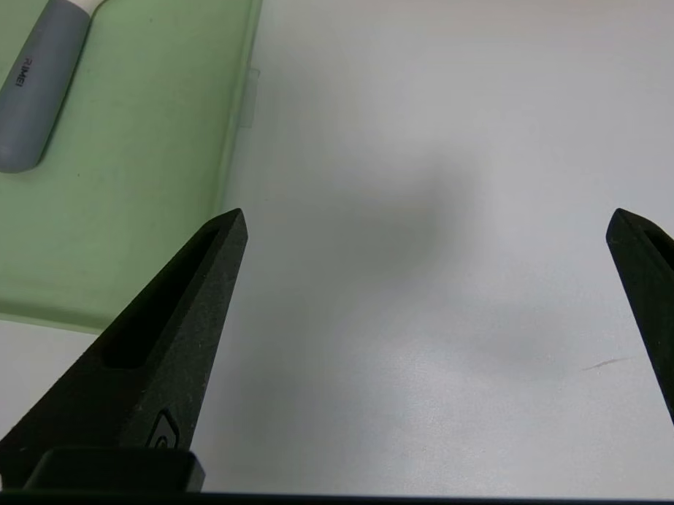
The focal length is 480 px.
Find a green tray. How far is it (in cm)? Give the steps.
Position in the image: (44, 243)
Endpoints: (88, 35), (88, 331)
Apparent size = 331 − 35 = 296 px
True size ≈ 14.8 cm
Distance from the camera = focal length × true size ÷ apparent size = 480 × 14.8 ÷ 296 = 24.0 cm
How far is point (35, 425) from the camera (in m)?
0.06
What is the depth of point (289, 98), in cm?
24.2
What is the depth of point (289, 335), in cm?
23.1
